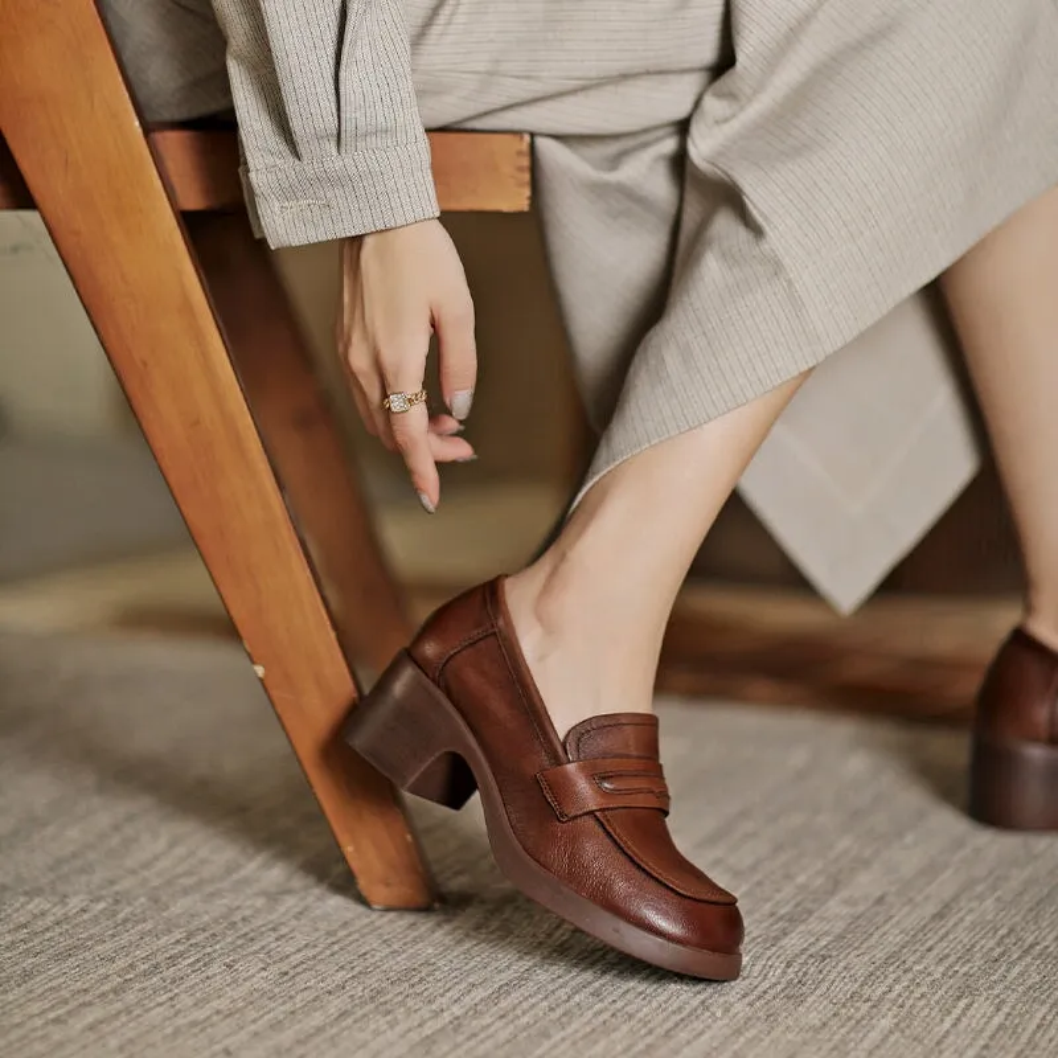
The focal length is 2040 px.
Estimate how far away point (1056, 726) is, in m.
1.16
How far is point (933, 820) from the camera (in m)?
1.19
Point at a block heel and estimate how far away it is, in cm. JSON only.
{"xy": [411, 735], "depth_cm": 99.2}
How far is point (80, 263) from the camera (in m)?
1.00
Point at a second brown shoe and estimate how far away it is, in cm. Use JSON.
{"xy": [548, 791], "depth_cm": 94.4}
